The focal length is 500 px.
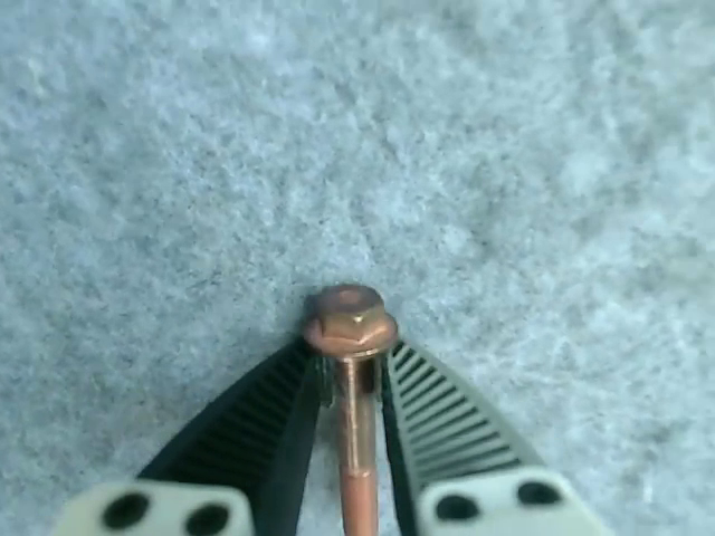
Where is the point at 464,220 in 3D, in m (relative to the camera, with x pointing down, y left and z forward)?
(-0.010, -0.023, 0.108)

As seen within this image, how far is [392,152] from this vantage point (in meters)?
0.103

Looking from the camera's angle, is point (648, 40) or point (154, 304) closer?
point (648, 40)

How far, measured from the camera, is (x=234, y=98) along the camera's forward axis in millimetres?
100

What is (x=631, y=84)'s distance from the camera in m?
0.095

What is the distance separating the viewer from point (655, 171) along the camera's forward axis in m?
0.102

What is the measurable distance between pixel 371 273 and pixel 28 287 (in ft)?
0.269

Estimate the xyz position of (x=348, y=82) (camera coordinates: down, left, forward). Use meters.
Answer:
(-0.036, 0.002, 0.097)

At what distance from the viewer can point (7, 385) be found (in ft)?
0.437

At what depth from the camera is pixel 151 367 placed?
12.9 cm

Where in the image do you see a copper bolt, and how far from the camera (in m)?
(349,381), 0.112 m

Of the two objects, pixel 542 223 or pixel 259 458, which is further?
pixel 542 223

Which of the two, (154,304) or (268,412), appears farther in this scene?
(154,304)

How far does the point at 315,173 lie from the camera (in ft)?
0.346

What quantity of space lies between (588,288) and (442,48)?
0.061 metres

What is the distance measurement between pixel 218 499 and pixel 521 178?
0.081 metres

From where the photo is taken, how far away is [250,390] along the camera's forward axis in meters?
0.104
